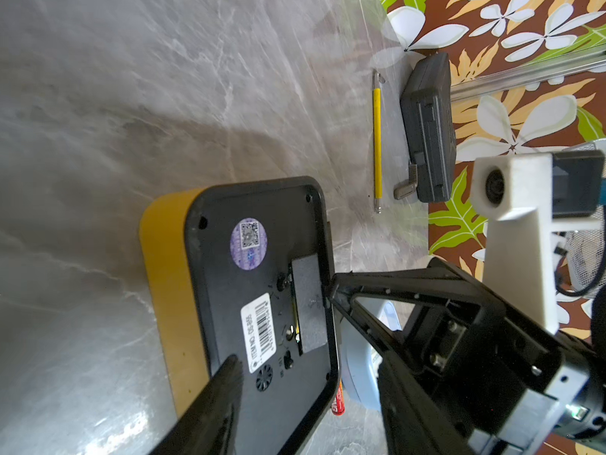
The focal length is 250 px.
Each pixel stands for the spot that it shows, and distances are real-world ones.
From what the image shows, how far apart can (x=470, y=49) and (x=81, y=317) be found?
0.735 meters

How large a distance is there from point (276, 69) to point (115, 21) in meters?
0.105

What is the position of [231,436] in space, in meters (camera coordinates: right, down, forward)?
(-0.023, 0.064, 0.085)

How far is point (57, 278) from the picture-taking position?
0.097 m

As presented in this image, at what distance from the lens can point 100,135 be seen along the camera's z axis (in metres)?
0.107

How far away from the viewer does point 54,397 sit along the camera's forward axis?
0.097 m

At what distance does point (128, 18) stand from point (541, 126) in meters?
0.809

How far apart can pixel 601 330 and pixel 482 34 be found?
572 millimetres

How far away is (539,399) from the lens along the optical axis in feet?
0.356

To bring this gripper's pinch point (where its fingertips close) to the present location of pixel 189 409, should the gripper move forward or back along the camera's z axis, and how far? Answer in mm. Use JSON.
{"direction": "back", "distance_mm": 26}

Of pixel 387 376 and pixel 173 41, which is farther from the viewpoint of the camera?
pixel 173 41

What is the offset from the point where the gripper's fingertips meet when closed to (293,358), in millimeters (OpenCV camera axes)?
(-8, 21, 53)

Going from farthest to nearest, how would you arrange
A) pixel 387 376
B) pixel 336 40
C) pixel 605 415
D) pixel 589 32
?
1. pixel 589 32
2. pixel 336 40
3. pixel 605 415
4. pixel 387 376

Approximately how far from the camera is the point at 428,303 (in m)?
0.138

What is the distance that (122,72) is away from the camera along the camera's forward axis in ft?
0.372

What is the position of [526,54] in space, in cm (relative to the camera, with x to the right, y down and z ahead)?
(49.1, -35.7, 54.1)

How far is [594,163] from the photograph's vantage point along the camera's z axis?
0.115 metres

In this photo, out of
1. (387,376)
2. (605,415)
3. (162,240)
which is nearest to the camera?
(387,376)

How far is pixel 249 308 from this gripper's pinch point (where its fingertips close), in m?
0.042

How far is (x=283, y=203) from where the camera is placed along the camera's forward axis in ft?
0.467

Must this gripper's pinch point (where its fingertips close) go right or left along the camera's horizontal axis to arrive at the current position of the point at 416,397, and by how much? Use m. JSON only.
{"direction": "right", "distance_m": 0.029}

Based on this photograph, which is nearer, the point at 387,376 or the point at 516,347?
the point at 387,376

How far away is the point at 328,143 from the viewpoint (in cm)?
25.4

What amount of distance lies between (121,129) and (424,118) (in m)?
0.468

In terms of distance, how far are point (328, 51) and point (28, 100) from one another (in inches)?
9.35

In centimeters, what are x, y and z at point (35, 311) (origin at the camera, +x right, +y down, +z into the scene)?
(-9.4, 2.8, 9.3)
